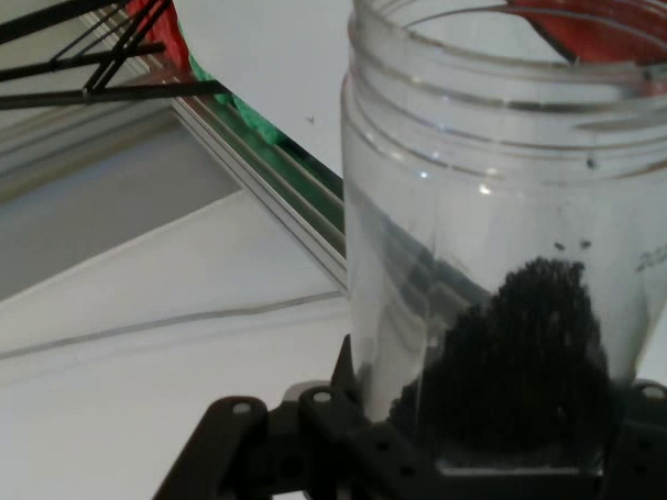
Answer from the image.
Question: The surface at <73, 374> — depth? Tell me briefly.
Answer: Roughly 70.5 centimeters from the viewpoint.

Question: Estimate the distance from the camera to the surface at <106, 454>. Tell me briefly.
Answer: Somewhere near 62.7 centimeters.

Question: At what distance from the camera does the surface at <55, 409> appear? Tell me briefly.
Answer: About 67.4 centimeters.

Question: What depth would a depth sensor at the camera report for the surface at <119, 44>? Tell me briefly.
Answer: Approximately 79.2 centimeters.

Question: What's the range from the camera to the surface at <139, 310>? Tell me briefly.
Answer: I'd estimate 75.8 centimeters.

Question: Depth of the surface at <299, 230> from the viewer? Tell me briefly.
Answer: About 74.2 centimeters from the camera.

